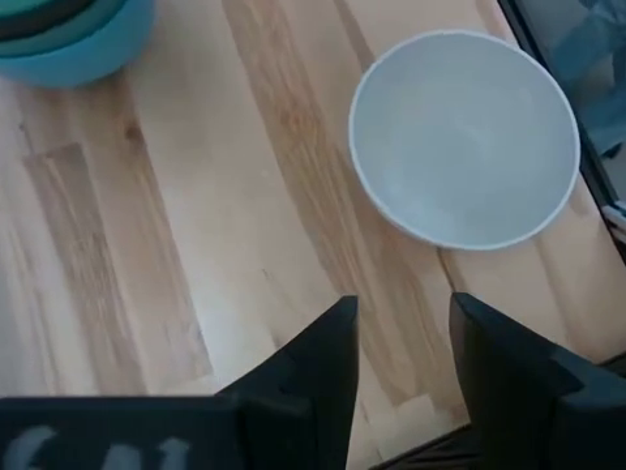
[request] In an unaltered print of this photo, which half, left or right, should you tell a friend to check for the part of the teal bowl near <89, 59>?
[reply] left
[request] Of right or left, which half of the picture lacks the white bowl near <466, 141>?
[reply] left
